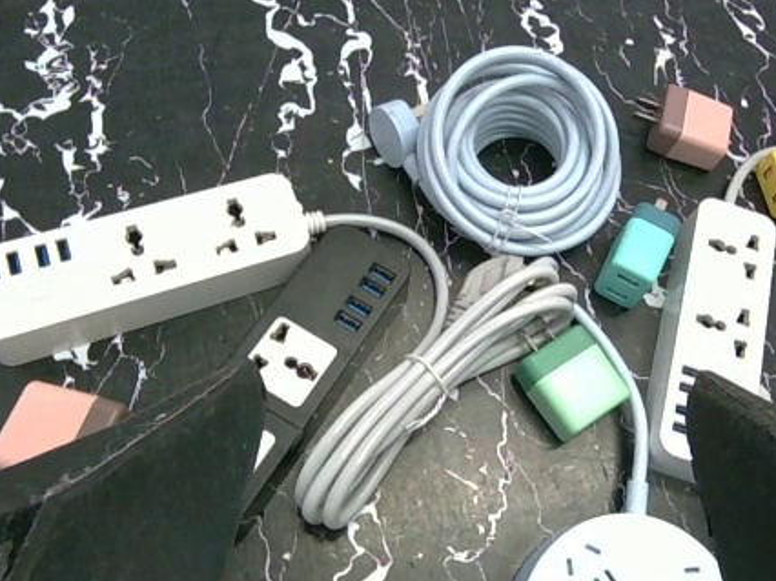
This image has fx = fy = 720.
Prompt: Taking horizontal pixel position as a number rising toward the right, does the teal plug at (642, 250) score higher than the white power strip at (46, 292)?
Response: yes

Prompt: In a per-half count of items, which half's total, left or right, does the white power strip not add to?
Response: right

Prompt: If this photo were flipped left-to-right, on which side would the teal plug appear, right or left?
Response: left

